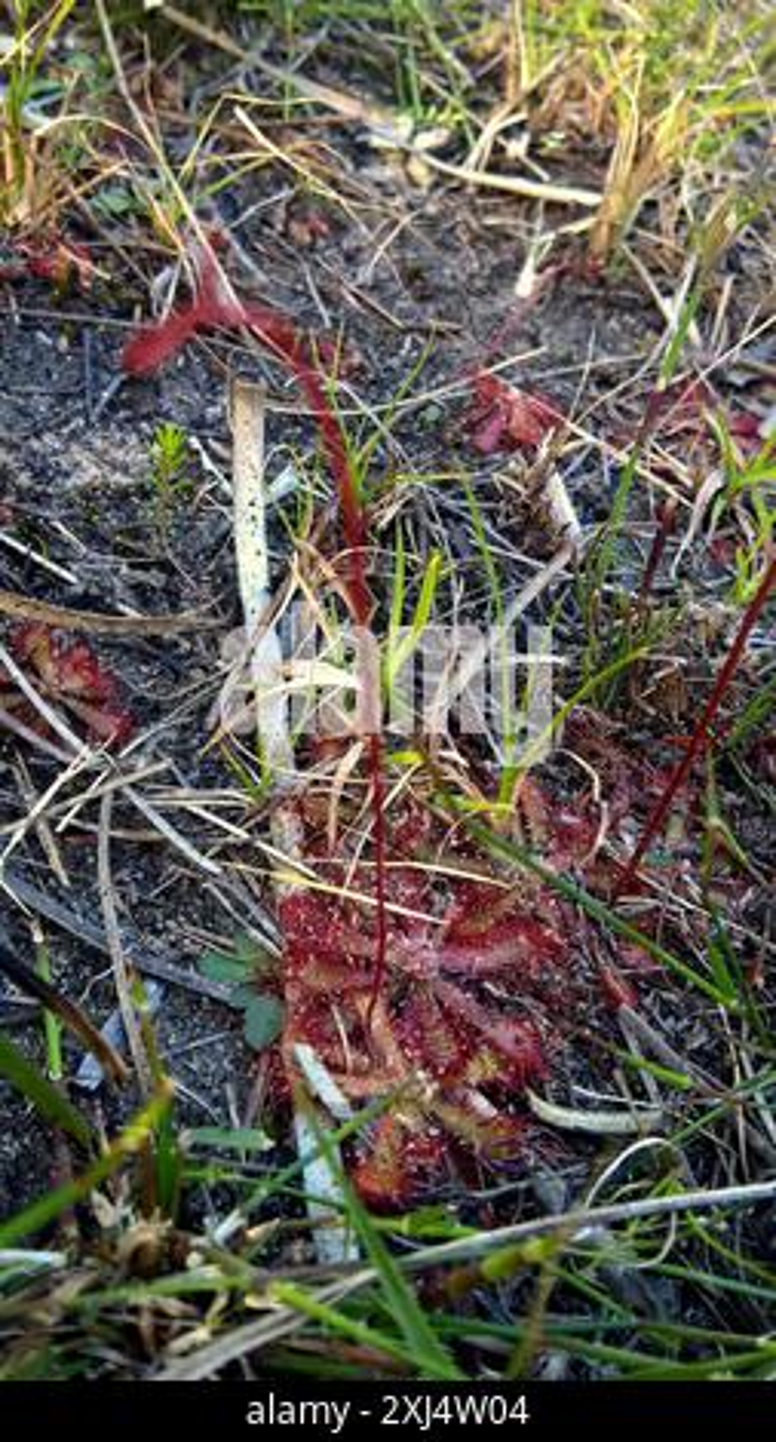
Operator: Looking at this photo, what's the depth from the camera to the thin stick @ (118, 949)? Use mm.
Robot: Close to 211 millimeters.
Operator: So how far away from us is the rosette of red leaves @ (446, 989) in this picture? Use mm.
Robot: Roughly 215 millimeters.
